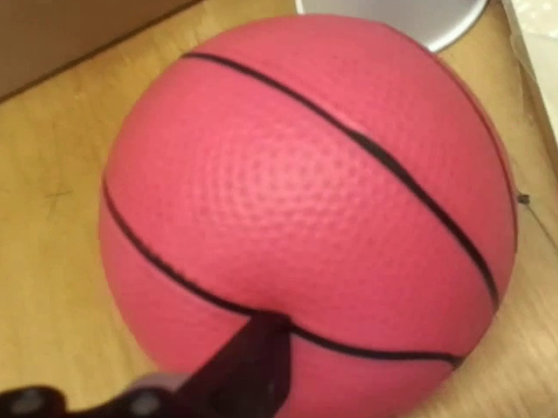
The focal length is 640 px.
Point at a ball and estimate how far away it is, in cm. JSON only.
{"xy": [310, 194], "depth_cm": 14.0}
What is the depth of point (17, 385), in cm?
26.2
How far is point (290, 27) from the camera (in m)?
0.163
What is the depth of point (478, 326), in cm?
17.0
